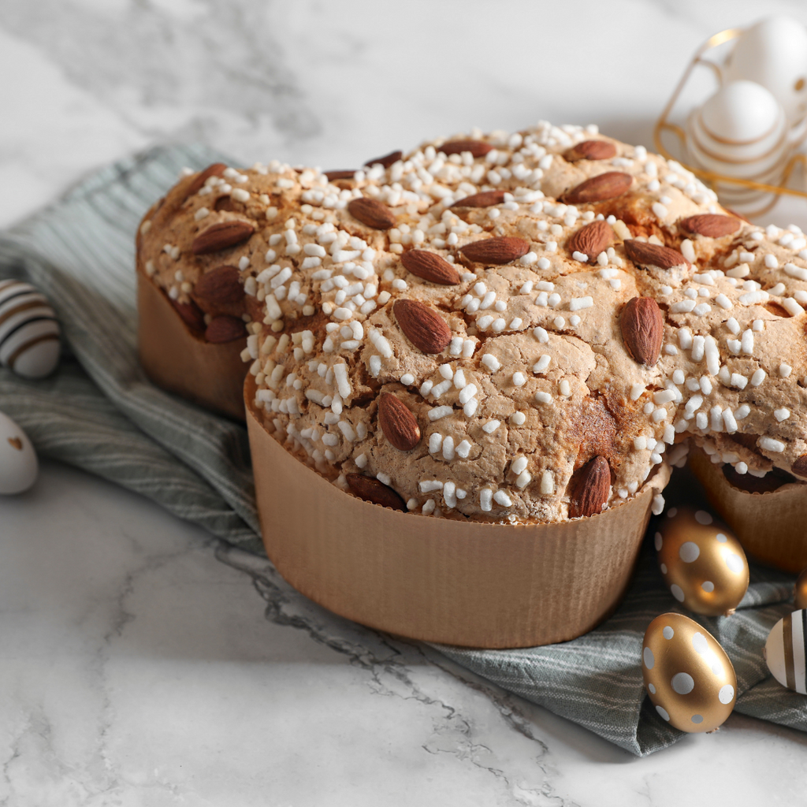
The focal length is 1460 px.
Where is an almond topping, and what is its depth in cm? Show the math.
Location: (496, 249)
Opposite edges: (460, 252), (529, 247)
Span in pixels = √((529 − 460)² + (252 − 247)²) = 69 px
True span ≈ 2.2 cm
Distance from the camera = focal length × true span ÷ span in pixels = 1460 × 2.2 ÷ 69 = 46.6 cm
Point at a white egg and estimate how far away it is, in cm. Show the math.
Location: (739, 139)
Opposite edges: (736, 82), (744, 203)
Span in pixels = √((744 − 736)² + (203 − 82)²) = 121 px
True span ≈ 5.2 cm
Distance from the camera = focal length × true span ÷ span in pixels = 1460 × 5.2 ÷ 121 = 62.7 cm
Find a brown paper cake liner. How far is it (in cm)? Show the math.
Location: (441, 559)
Opposite edges: (261, 524), (622, 595)
Span in pixels = √((622 − 261)² + (595 − 524)²) = 368 px
True span ≈ 11.5 cm
Distance from the camera = focal length × true span ÷ span in pixels = 1460 × 11.5 ÷ 368 = 45.6 cm
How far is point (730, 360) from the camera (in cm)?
44.7
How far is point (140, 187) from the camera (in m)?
0.69
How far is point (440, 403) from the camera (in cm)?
43.7
